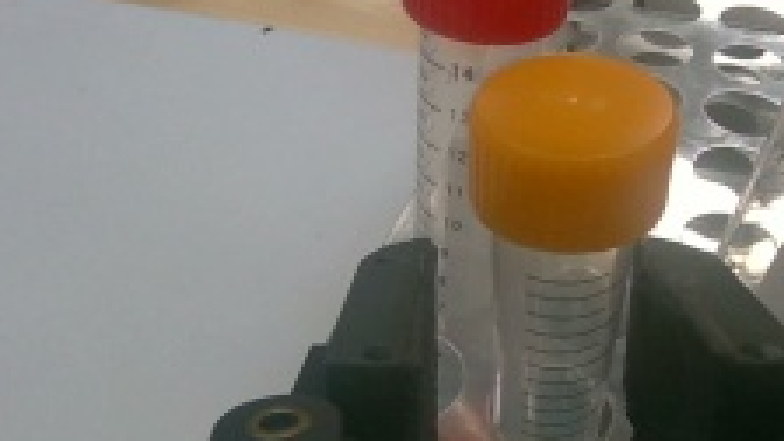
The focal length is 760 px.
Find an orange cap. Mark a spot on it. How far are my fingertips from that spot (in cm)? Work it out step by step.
Where the fingertips would meet: at (539, 355), depth ≈ 11.2 cm
Orange cap: at (575, 110), depth ≈ 7.3 cm
Ahead = object depth - fingertip depth = 7.3 - 11.2 = -3.9 cm
Right of the fingertips ≈ 0.0 cm
Down from the fingertips ≈ -2.6 cm
Straight-line distance = sqrt(ahead^2 + right^2 + down^2) = sqrt((-3.9)^2 + 0.0^2 + (-2.6)^2) = 4.7 cm
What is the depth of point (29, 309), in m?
0.224
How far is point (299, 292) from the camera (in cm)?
23.2
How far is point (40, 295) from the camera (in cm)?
22.7
